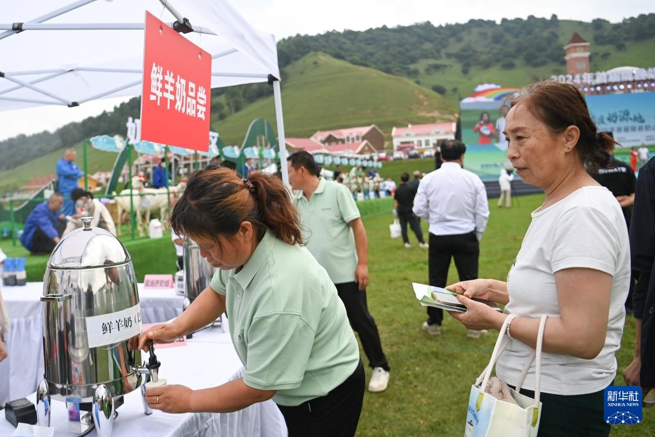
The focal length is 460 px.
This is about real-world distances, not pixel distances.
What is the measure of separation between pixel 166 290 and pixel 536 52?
284ft

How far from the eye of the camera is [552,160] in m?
1.14

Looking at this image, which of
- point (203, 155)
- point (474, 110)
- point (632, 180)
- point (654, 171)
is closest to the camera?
point (654, 171)

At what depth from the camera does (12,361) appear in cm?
308

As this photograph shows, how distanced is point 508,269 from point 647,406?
5.75 metres

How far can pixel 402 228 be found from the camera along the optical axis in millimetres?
9516

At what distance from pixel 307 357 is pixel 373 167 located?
107ft

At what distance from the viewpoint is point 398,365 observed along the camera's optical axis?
373 centimetres

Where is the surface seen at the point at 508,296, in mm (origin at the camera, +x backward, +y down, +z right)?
(-1412, 238, 552)

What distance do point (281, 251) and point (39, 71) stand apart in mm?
3658

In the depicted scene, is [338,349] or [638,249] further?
[638,249]

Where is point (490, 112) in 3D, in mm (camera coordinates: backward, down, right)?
(-33469, -7685, 11783)

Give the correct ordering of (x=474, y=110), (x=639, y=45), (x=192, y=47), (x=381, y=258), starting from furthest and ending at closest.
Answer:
1. (x=639, y=45)
2. (x=474, y=110)
3. (x=381, y=258)
4. (x=192, y=47)

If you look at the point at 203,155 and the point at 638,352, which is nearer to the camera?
the point at 638,352

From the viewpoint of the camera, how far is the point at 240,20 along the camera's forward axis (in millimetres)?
2615

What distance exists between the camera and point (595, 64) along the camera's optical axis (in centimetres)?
6856

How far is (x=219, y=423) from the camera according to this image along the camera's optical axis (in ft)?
4.90

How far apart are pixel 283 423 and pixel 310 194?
63.6 inches

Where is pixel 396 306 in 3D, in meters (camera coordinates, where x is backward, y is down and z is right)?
(-5.35, 1.02, 0.80)

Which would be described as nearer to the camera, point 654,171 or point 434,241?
point 654,171

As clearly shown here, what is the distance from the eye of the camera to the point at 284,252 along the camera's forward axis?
118 cm

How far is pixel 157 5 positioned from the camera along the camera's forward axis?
9.02 ft

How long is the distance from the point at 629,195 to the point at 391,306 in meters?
2.63
